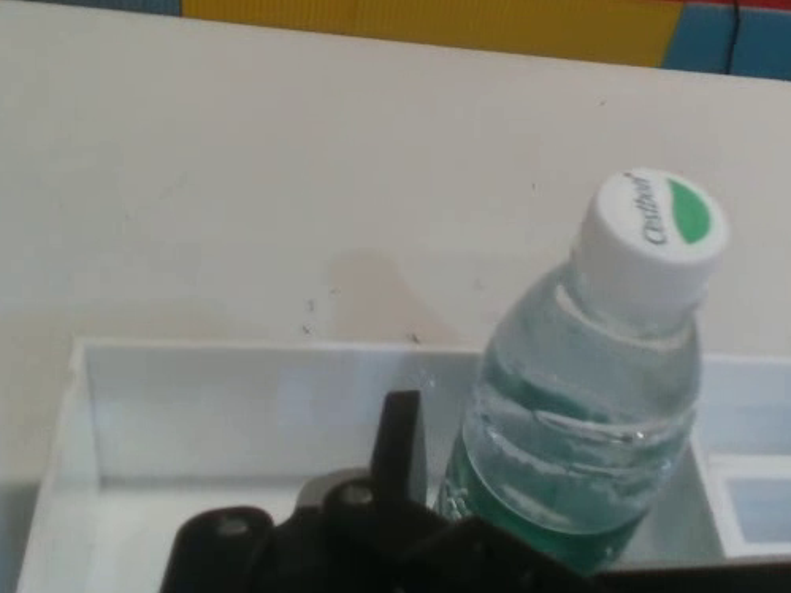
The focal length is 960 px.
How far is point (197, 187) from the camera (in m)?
0.464
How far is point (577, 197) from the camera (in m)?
0.512
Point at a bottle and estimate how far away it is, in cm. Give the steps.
Pixel: (598, 392)
Edges: (502, 320), (696, 403)
Size in pixels = sqrt((696 - 502)^2 + (403 - 320)^2) = 211 px
Real size: about 5.4 cm
Distance = focal length * real size / size in pixels = 960 * 5.4 / 211 = 24.6 cm
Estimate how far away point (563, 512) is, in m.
0.254
